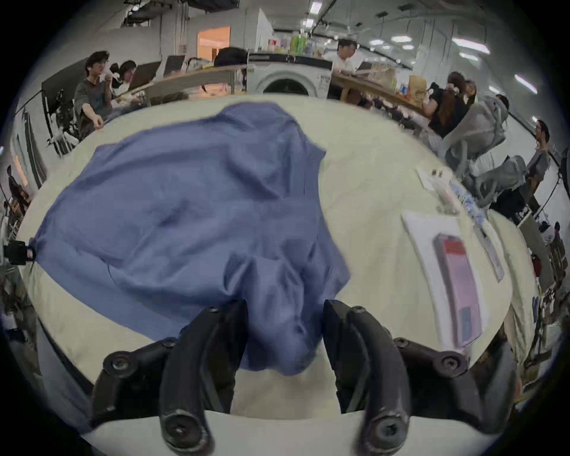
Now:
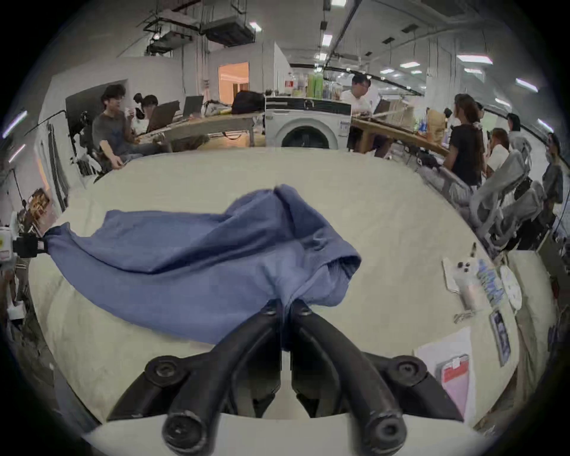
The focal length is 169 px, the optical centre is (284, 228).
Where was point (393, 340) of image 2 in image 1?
[376, 202]
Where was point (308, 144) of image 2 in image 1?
[288, 92]
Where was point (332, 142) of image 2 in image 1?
[312, 94]
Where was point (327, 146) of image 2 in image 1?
[307, 95]
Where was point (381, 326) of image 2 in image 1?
[361, 189]
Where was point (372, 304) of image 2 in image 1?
[349, 173]
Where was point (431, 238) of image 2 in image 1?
[403, 155]
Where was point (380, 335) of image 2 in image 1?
[361, 195]
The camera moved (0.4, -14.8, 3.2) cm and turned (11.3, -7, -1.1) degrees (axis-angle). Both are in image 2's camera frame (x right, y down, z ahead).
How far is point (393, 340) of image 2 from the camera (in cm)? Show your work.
Same point in image 1: (376, 202)
Lens distortion: too large to triangulate
Depth ≈ 16.7 cm
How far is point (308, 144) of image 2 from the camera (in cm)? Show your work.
Same point in image 1: (288, 92)
Lens distortion: too large to triangulate
Depth ≈ 111.1 cm
